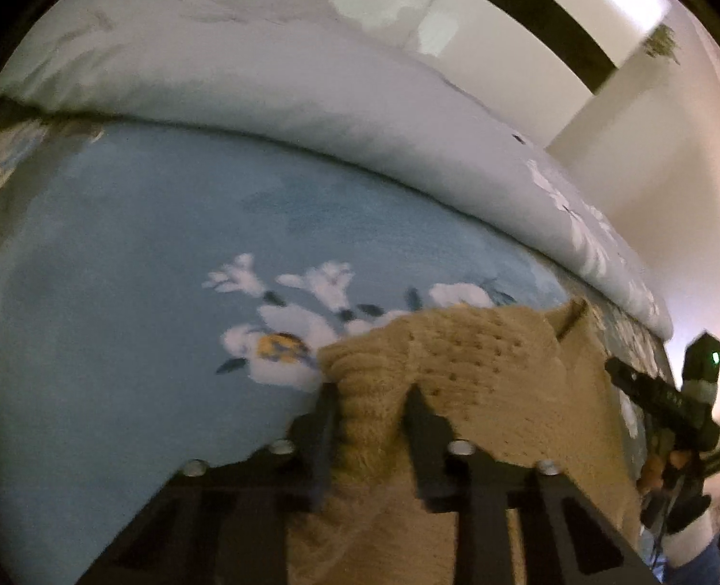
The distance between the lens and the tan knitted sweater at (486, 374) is 0.140 m.
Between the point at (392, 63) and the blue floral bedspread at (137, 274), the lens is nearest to the blue floral bedspread at (137, 274).
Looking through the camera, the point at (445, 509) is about 0.064 m away.
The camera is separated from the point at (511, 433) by 0.144 m.
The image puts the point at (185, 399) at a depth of 0.107 m.
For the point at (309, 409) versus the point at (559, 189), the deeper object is the point at (559, 189).
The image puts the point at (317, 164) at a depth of 0.240 m.
